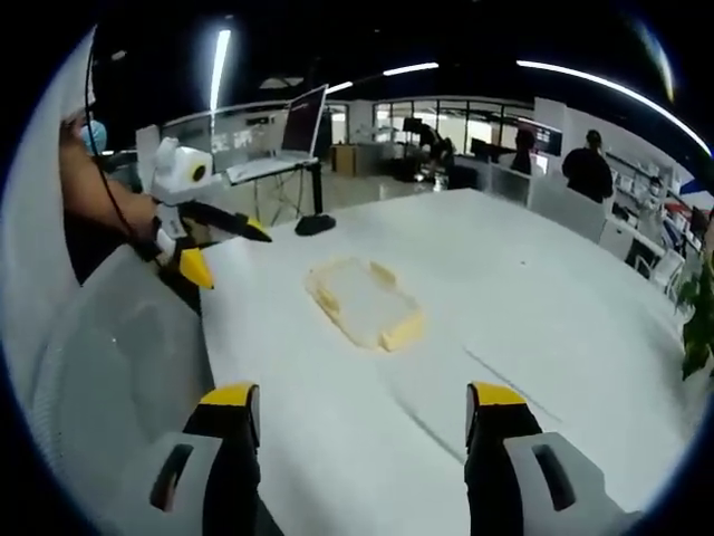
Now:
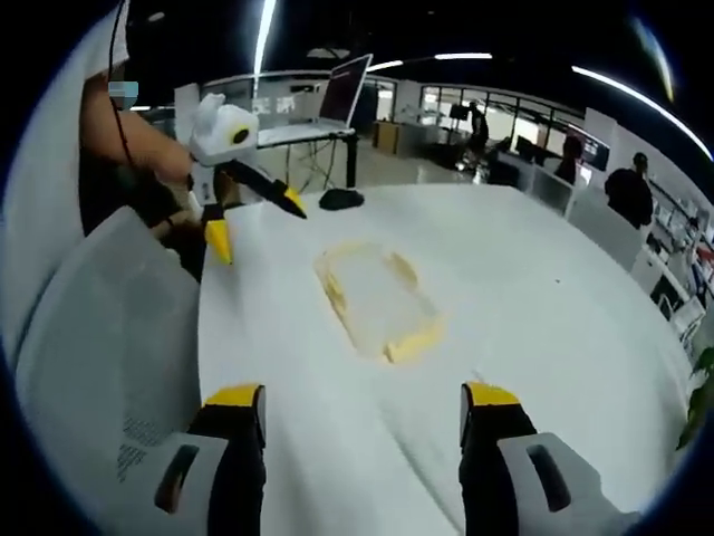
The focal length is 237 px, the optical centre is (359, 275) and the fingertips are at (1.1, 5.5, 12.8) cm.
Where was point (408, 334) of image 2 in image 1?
[398, 327]
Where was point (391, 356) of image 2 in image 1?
[386, 347]
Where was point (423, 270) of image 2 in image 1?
[400, 274]
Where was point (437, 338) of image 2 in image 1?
[425, 327]
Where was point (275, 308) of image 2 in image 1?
[274, 323]
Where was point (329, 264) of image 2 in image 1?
[319, 279]
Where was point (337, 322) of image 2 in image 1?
[332, 325]
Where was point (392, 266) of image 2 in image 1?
[373, 274]
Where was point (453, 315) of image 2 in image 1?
[434, 306]
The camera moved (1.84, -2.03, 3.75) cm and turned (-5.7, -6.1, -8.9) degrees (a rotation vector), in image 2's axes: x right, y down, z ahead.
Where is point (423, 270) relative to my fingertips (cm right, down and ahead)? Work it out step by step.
Match in image 1: (400, 274)
Lens distortion: too large to triangulate
Depth by eye ≈ 35.1 cm
Right of the camera ≈ 9.7 cm
Down from the camera ≈ -0.7 cm
Offset = (right, down, depth) − fingertips = (9.7, -0.7, 35.1) − (1.1, 5.5, 12.8) = (8.6, -6.2, 22.3) cm
Is that point where the fingertips would close? no
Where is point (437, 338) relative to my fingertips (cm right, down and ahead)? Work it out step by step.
Match in image 1: (425, 327)
Lens distortion: too large to triangulate
Depth by eye ≈ 25.4 cm
Right of the camera ≈ 9.0 cm
Down from the camera ≈ 7.3 cm
Offset = (right, down, depth) − fingertips = (9.0, 7.3, 25.4) − (1.1, 5.5, 12.8) = (7.9, 1.8, 12.6) cm
Is that point where the fingertips would close? no
